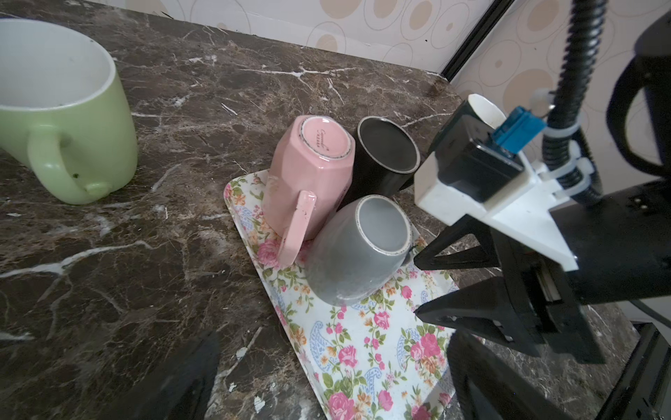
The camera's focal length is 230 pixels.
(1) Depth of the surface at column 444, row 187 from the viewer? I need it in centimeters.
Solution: 11.8 centimeters.
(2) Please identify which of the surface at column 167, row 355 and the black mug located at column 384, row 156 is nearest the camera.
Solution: The surface at column 167, row 355.
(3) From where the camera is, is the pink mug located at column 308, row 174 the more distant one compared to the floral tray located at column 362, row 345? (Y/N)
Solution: N.
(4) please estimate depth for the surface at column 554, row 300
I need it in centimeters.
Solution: 12.6 centimeters.
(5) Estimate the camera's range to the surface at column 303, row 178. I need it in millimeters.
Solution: 195 millimeters.
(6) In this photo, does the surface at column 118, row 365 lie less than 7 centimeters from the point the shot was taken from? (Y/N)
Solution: N.
